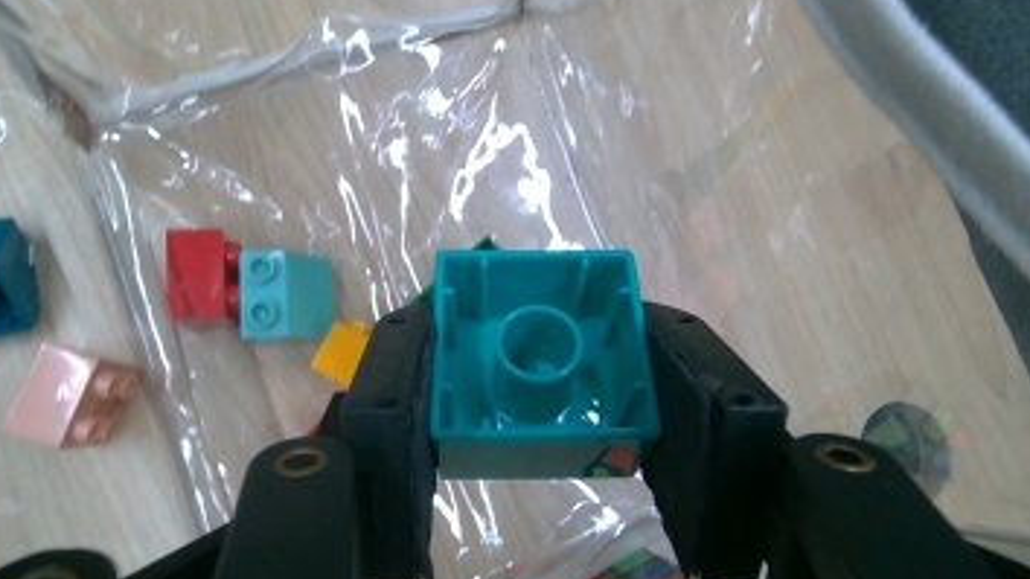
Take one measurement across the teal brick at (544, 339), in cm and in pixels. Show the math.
Real size: about 3.7 cm
Edge pixels: (544, 251), (544, 478)
Apparent size = 478 - 251 = 227 px
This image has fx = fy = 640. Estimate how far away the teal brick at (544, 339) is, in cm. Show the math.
Depth = focal length * real size / apparent size = 640 * 3.7 / 227 = 10.4 cm
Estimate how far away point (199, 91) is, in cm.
25.7
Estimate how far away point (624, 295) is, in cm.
10.1
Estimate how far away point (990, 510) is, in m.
0.304
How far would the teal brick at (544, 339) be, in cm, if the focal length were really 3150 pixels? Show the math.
Depth = focal length * real size / apparent size = 3150 * 3.7 / 227 = 51.3 cm
